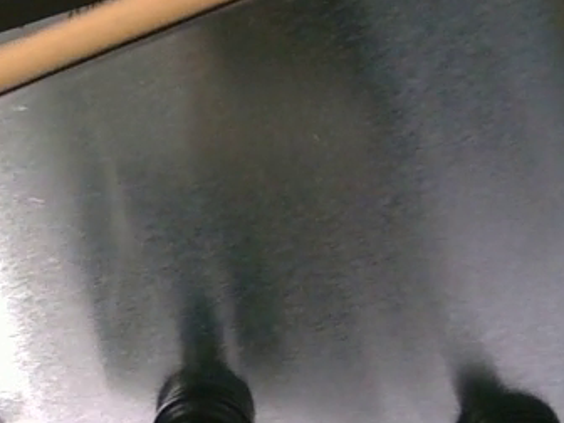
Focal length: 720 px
Input: Between the surface at (534, 32) and the surface at (524, 348), what's the distance? Answer in a sentence.
Output: That's roughly 1.7 inches.
Input: I want to know how far the surface at (534, 32) is from the camera. Tell me briefly.
Output: Roughly 3.9 inches.
Input: I'd like the distance from the camera to the surface at (254, 294). Tell me briefly.
Output: Roughly 4.2 inches from the viewpoint.
Input: What is the distance between the camera and the surface at (418, 355)? Tell me briefly.
Output: Estimated at 4.3 inches.
